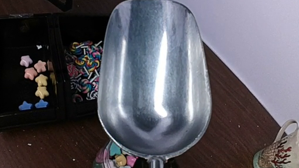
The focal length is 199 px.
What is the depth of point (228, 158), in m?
0.39
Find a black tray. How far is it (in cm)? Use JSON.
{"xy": [21, 120], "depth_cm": 22.5}
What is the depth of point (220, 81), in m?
0.54
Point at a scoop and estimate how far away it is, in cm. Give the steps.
Location: (153, 78)
Edge pixels: (98, 99), (211, 99)
Size in the image = 211 − 98 = 113 px
True size ≈ 5.8 cm
Distance from the camera = focal length × true size ÷ size in the image = 199 × 5.8 ÷ 113 = 10.2 cm
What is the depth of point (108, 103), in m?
0.10
